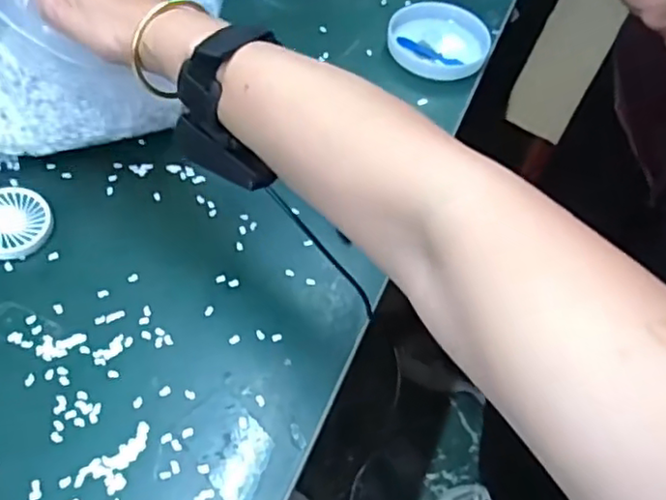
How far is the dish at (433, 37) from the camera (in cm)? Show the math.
Edges: (387, 41), (492, 42)
True size ≈ 10.4 cm
Apparent size = √((492 - 387)² + (42 - 41)²) = 105 px
Focal length ≈ 630 px
Depth = focal length · true size / apparent size = 630 · 10.4 / 105 = 62.4 cm
